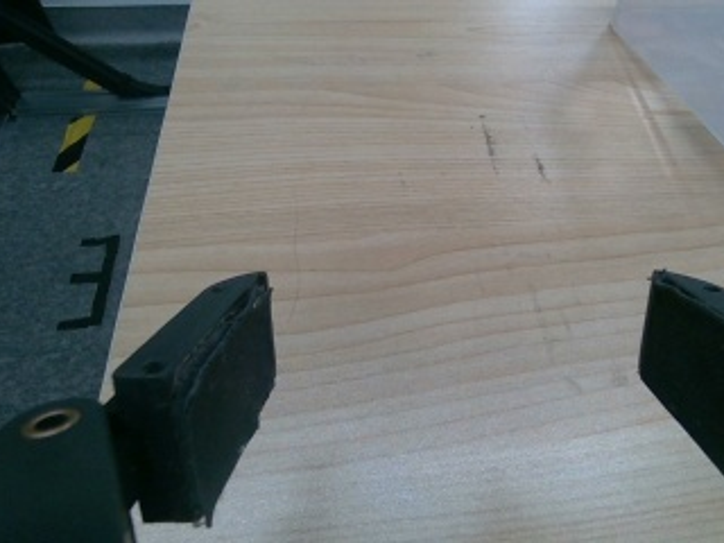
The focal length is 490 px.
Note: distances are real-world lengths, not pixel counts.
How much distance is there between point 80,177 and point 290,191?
3.485 feet

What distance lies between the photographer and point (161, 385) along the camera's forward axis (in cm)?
6.5

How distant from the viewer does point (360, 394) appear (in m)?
0.16

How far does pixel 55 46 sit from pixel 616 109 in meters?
1.22

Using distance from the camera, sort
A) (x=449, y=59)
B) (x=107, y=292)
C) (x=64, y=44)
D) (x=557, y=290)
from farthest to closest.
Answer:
1. (x=64, y=44)
2. (x=107, y=292)
3. (x=449, y=59)
4. (x=557, y=290)

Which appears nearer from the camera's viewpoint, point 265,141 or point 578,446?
point 578,446

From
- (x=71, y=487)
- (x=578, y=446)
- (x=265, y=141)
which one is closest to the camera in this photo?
(x=71, y=487)

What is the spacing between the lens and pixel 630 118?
240 millimetres

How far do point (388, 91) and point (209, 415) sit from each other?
0.697 feet

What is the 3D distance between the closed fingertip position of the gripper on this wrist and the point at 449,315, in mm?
66

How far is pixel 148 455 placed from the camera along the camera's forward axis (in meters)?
0.07

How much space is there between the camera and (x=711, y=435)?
0.08 metres

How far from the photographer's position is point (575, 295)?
18.0 cm

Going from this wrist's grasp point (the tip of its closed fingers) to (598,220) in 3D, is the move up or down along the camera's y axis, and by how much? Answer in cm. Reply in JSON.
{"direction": "up", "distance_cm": 2.9}

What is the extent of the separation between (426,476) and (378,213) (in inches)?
4.10

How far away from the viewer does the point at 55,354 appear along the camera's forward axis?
2.824ft

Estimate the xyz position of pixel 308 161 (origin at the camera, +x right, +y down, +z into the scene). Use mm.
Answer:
(-23, -49, 221)

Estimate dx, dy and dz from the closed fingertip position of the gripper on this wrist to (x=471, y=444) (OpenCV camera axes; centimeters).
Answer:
(1.4, 4.6, 3.7)

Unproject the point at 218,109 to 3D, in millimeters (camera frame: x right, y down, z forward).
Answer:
(-68, -77, 241)

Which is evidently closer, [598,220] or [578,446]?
[578,446]

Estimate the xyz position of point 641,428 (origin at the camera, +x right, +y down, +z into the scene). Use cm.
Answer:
(9.0, 5.1, 15.0)

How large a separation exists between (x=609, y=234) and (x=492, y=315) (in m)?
0.07

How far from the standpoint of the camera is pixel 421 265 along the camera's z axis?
7.43 inches

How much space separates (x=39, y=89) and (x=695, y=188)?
1479 mm

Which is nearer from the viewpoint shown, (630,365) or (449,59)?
(630,365)

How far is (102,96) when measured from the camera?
125.9cm

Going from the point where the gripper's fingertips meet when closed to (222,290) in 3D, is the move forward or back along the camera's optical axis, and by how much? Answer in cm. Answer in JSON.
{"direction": "back", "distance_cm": 2.1}
